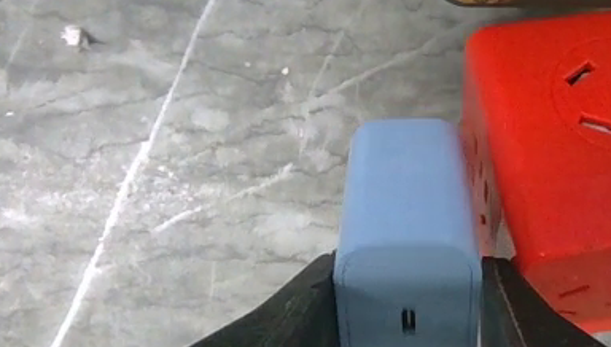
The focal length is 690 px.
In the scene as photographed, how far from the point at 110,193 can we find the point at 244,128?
1.72 inches

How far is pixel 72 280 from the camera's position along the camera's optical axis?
0.735 ft

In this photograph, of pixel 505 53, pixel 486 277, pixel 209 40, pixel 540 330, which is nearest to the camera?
pixel 540 330

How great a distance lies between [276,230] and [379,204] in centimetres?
8.4

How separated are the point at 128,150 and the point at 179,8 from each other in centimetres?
4.3

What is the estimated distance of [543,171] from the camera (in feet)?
0.430

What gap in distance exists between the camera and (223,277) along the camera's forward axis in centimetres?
22.1

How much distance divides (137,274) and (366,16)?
0.104 metres

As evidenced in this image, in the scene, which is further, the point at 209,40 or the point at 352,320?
the point at 209,40

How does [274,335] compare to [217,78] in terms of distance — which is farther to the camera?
[217,78]

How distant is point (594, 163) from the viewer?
0.129m

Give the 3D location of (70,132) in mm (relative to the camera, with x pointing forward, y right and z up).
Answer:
(209, -64, 11)

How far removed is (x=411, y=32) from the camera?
19.3 centimetres

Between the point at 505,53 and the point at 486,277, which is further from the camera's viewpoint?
the point at 505,53

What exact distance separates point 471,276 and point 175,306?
0.411 feet

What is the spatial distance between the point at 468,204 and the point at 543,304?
0.111ft

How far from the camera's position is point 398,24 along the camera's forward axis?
0.193 metres

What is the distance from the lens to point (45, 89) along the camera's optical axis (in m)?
0.205

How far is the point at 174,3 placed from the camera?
0.641 ft

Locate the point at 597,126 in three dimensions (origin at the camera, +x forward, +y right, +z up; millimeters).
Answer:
(133, 59, 10)

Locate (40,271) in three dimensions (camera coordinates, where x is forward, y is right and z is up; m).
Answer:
(0.224, -0.077, -0.029)

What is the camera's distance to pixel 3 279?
0.739 feet

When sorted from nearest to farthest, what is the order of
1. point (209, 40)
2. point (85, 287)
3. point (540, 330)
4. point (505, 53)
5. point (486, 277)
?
point (540, 330), point (486, 277), point (505, 53), point (209, 40), point (85, 287)
